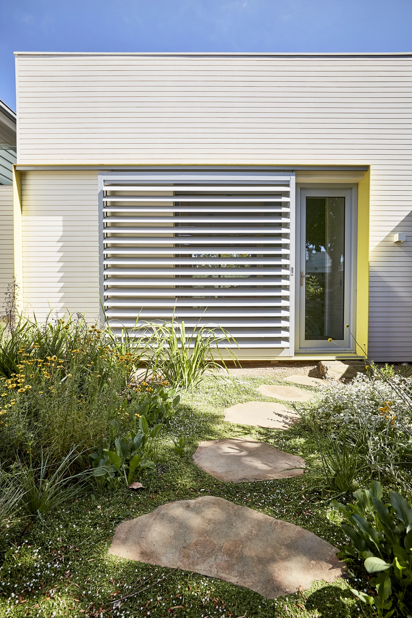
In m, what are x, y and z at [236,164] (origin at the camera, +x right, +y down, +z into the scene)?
(0.41, -1.92, 4.53)

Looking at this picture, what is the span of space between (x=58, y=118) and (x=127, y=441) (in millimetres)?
5131

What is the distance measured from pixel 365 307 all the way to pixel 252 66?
3888 mm

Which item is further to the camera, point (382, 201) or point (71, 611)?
point (382, 201)

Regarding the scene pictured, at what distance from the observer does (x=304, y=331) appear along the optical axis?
503 cm

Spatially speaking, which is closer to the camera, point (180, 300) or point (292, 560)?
point (292, 560)

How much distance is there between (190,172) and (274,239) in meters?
1.46

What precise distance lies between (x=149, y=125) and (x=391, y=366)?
4690mm

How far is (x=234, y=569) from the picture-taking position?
3.80 feet

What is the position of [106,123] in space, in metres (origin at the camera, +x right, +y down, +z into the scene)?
(-1.48, -2.75, 5.03)

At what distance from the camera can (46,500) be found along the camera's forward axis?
4.57 feet

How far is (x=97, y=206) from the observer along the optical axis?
4930mm

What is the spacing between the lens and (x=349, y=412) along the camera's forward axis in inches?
81.4

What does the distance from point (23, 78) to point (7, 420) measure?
17.9 ft

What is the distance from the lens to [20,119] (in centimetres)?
504

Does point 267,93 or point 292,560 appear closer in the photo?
point 292,560

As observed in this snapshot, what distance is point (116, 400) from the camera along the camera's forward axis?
2.25 meters

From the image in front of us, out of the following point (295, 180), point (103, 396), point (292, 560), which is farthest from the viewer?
point (295, 180)

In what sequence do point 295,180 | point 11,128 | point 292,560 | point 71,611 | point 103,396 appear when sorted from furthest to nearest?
point 11,128, point 295,180, point 103,396, point 292,560, point 71,611

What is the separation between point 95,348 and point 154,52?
4641 mm

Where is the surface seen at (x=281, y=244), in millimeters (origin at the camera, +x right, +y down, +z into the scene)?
(1057, -908, 4754)

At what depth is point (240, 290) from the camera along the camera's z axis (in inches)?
186

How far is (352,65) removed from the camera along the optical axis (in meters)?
5.05
